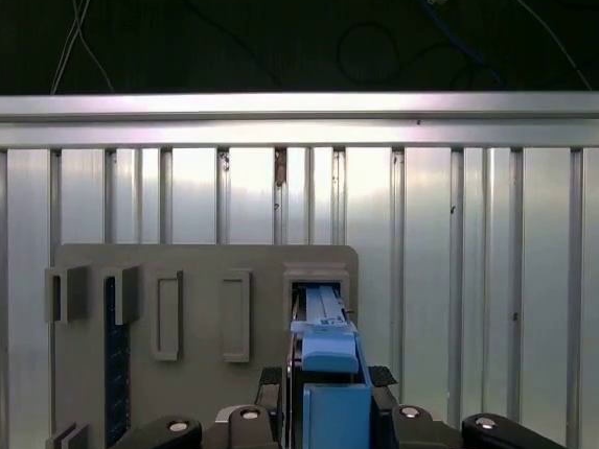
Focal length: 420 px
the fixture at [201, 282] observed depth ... 27.9 cm
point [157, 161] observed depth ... 28.9 cm
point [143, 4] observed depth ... 113.3 cm
